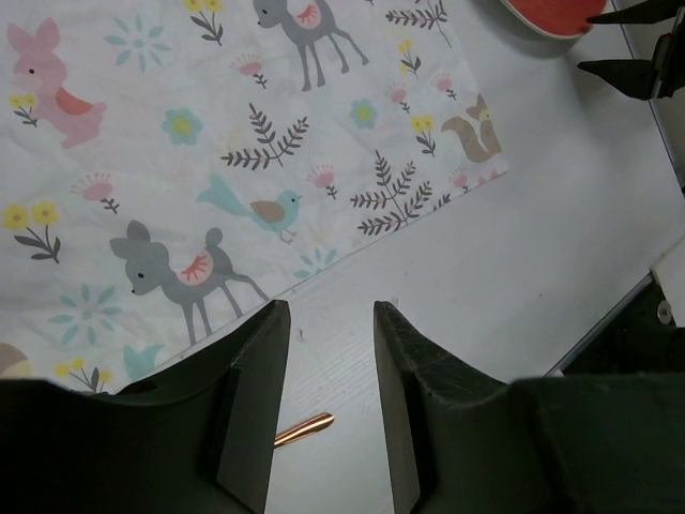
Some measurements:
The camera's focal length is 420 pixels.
[INFO] point column 603, row 134 depth estimate: 50.1cm.
[INFO] depth reading for point column 153, row 220: 28.5cm.
[INFO] distance to point column 576, row 311 minus distance to point column 54, row 229: 20.2cm.
[INFO] nearer to lens (point column 658, row 239 / point column 383, row 298): Point column 383, row 298.
[INFO] point column 498, row 50 z distance from camera: 43.4cm.
[INFO] distance from point column 383, row 298 to point column 658, row 239: 41.8cm.
